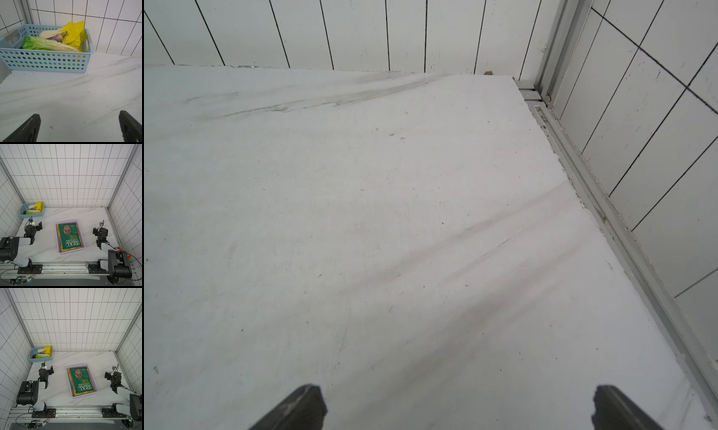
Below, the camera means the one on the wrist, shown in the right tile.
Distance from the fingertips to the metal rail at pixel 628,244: 11.0 inches.
